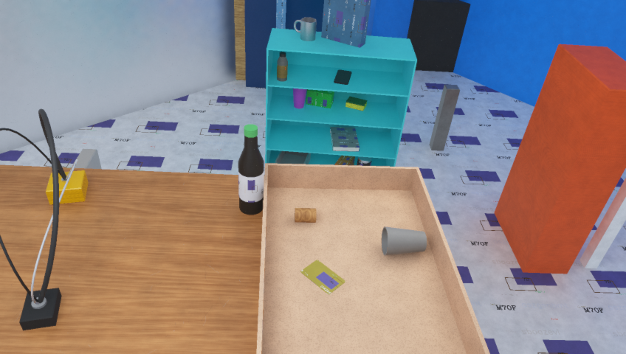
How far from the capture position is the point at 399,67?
94.42 inches

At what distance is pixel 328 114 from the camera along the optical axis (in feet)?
7.800

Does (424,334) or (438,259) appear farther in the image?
(438,259)

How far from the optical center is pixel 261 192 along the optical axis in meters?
1.181

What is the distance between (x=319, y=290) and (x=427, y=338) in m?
0.234

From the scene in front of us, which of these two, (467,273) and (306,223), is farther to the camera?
(467,273)

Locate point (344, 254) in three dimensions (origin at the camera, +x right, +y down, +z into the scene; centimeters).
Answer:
(7.1, 17.6, 111.2)

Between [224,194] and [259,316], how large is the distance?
455 mm

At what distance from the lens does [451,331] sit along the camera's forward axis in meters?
0.965

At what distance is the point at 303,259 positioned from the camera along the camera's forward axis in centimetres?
109.3

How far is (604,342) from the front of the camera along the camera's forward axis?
6.735 feet

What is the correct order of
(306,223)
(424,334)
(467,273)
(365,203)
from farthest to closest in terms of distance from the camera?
(467,273), (365,203), (306,223), (424,334)

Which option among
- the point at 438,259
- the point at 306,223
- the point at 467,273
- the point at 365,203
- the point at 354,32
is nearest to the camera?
the point at 438,259

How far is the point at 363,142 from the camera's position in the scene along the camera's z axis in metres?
2.518

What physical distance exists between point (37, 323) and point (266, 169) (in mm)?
586

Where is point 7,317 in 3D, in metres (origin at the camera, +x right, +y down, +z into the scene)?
(-0.575, 0.264, 0.924)

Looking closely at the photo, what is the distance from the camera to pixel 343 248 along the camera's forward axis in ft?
3.705

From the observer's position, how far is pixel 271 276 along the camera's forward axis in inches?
41.15

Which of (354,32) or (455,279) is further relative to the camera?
(354,32)

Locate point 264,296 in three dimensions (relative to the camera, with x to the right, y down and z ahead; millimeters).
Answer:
(-98, 244, 1001)

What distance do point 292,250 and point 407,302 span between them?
0.276m

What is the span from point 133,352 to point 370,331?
1.443ft

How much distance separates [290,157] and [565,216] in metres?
1.355
